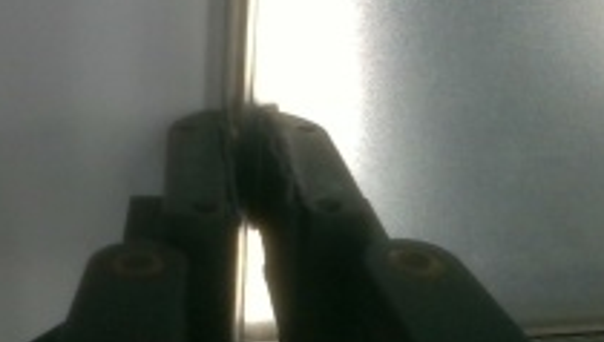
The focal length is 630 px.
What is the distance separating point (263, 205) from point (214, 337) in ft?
0.074

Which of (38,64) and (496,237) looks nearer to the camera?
(38,64)

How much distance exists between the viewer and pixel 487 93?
12.7 cm

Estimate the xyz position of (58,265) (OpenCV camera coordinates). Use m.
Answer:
(-0.044, 0.017, 0.109)

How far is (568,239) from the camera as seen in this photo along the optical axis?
146 millimetres

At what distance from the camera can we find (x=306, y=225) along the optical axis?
73 mm

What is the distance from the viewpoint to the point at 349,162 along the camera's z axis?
0.123m

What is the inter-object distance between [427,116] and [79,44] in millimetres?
66

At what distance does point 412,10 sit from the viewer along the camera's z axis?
0.116 metres

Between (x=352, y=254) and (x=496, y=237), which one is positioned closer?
(x=352, y=254)

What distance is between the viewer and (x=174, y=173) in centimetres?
7.9

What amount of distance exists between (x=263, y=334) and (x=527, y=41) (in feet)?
0.243

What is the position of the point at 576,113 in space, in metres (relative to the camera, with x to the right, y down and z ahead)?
(0.054, -0.012, 0.136)

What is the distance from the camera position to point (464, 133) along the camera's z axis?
0.129 metres

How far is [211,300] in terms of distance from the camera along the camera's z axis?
2.76 inches

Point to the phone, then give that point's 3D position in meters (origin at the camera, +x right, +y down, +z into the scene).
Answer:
(513,93), at (0.040, -0.015, 0.129)

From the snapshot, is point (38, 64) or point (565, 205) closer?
point (38, 64)

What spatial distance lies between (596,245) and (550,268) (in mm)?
13
